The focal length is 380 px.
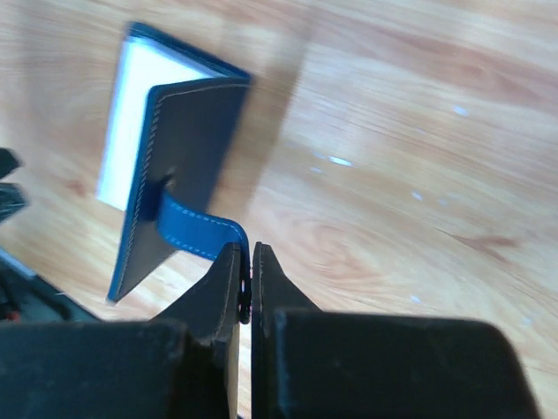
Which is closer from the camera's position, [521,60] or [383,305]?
[521,60]

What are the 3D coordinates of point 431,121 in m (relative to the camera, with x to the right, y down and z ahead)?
(0.064, -0.037, 0.166)

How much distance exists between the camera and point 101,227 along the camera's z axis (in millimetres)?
275

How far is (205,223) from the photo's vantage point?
0.481 ft

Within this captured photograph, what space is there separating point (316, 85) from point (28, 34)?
0.205 metres

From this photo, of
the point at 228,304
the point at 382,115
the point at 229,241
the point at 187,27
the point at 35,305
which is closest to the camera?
the point at 228,304

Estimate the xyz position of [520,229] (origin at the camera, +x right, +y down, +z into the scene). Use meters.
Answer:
(0.101, 0.008, 0.167)

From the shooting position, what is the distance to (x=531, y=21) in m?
0.143

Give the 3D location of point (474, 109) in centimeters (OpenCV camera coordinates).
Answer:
(7.8, -4.0, 15.9)

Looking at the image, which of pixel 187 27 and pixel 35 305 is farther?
pixel 35 305

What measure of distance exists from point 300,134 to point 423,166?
59mm

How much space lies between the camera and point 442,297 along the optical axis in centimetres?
19.1

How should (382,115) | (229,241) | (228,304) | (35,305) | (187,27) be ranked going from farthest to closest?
1. (35,305)
2. (187,27)
3. (382,115)
4. (229,241)
5. (228,304)

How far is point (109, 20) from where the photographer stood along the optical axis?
0.694 ft

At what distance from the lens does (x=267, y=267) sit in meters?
0.113

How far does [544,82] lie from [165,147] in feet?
0.470

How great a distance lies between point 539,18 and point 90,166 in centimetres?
25.7

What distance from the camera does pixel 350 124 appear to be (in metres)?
0.180

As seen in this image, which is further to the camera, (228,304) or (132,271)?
(132,271)

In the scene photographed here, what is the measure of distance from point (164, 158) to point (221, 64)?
0.244ft

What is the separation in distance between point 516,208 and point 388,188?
5.1 cm

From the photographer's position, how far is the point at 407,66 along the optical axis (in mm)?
163

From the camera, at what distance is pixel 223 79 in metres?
0.170
